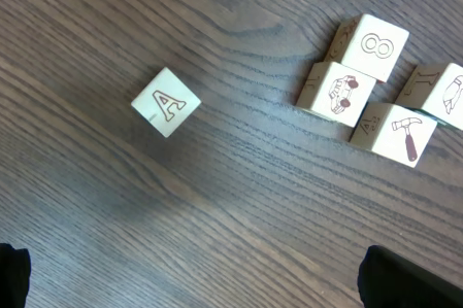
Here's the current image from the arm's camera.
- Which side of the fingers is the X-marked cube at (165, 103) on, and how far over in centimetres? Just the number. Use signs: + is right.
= -0.9
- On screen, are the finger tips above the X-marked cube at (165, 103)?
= no
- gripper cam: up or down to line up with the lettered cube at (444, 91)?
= up
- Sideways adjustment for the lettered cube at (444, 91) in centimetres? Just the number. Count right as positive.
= 15.4
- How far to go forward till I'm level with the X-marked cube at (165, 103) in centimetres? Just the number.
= 11.4
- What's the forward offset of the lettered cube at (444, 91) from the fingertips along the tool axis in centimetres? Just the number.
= 11.8
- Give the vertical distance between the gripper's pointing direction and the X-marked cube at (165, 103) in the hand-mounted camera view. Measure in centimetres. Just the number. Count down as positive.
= -1.0
